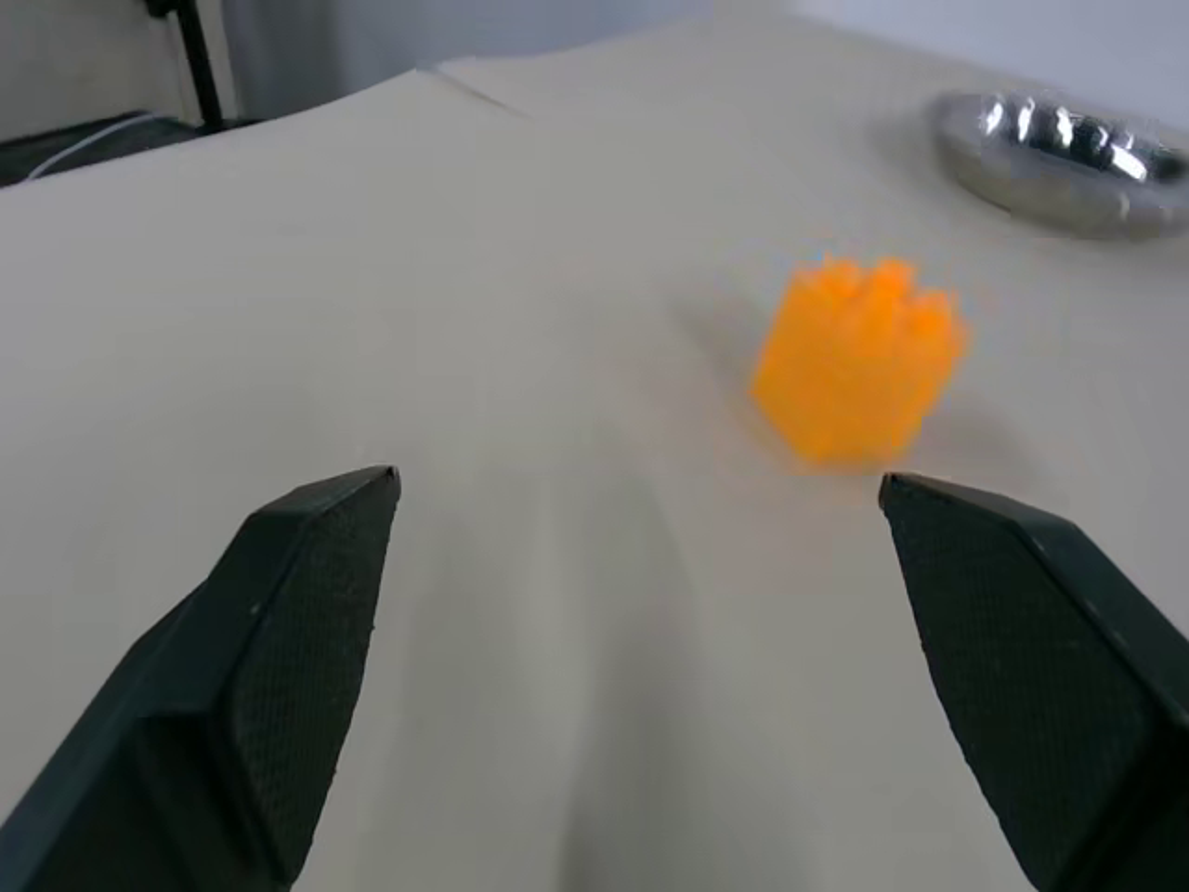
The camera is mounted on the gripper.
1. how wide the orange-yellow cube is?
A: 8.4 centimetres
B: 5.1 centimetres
B: 5.1 centimetres
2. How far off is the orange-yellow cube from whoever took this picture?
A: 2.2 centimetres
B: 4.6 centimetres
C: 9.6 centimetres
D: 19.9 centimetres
D: 19.9 centimetres
